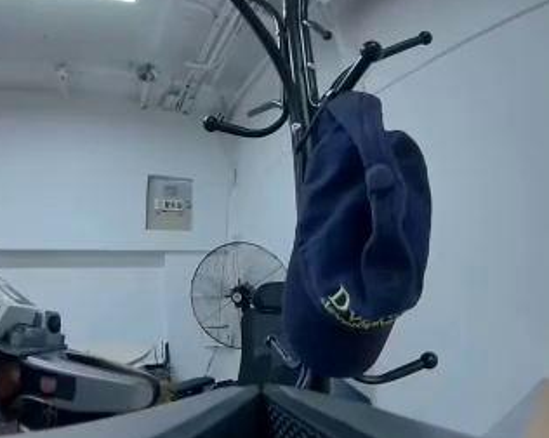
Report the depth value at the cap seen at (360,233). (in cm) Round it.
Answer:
Depth: 20 cm.
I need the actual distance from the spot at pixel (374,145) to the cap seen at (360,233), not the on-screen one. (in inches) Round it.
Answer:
About 3 in apart.
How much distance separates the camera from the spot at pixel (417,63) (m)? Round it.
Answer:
Maybe 1.19 m.
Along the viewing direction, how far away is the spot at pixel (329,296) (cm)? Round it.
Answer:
The spot at pixel (329,296) sits about 20 cm away.
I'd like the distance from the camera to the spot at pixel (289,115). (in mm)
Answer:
344 mm or so.
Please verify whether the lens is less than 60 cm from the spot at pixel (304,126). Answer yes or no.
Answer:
yes
